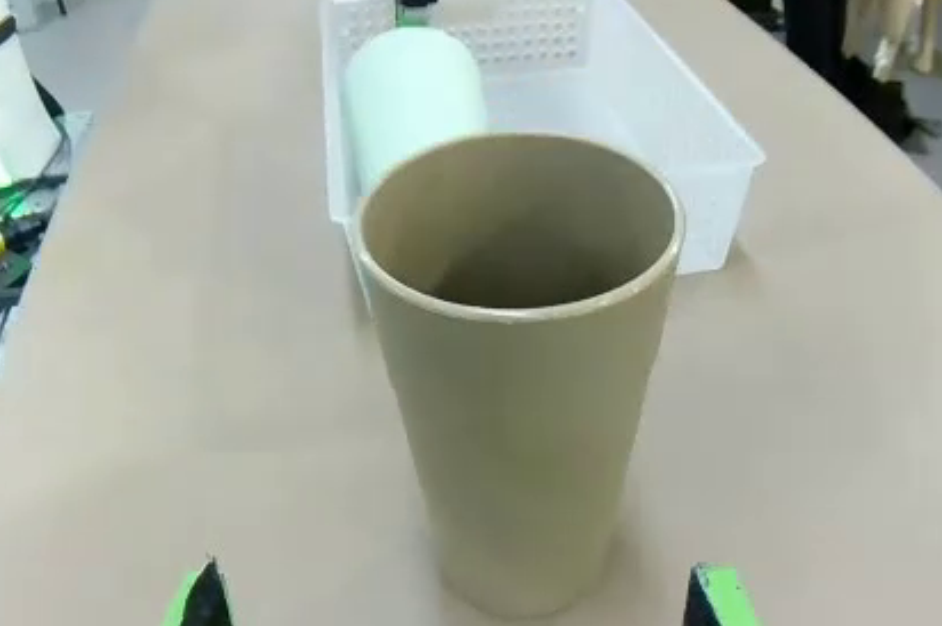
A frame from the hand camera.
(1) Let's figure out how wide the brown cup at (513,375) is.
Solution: ~74 mm
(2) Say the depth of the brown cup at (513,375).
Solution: ~197 mm
